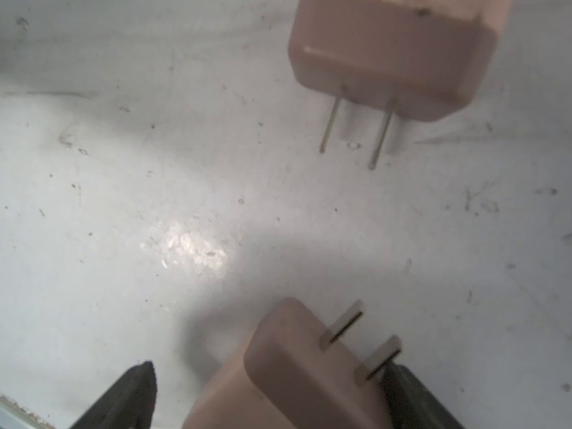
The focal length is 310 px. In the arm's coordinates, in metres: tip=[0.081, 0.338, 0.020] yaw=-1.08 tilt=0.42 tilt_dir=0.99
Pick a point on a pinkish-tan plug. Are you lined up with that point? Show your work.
Pinkish-tan plug: at (291, 400)
Going straight down, the gripper lands at: (271, 383)
Error right in the picture: about 0.009 m
Error up in the picture: about 0.009 m (as if seen from straight overhead; perspective puts the point's pixel below the landing spot)
Picture right, in the arm's axes = (cos(yaw), sin(yaw)) = (cos(-1.08), sin(-1.08)) = (0.471, -0.882)
Picture up, in the arm's axes = (-sin(yaw), cos(yaw)) = (0.882, 0.471)
Move = error right * picture right + error up * picture up = 0.009 * (0.471, -0.882) + 0.009 * (0.882, 0.471) = (0.012, -0.004) m
New position = tip + move = (0.081, 0.338) + (0.012, -0.004) = (0.093, 0.334) m
Distance to move = sqrt(0.012^2 + (-0.004)^2) = 0.013 m
Lined up (within 0.02 m)? 0.013 < 0.02, so yes
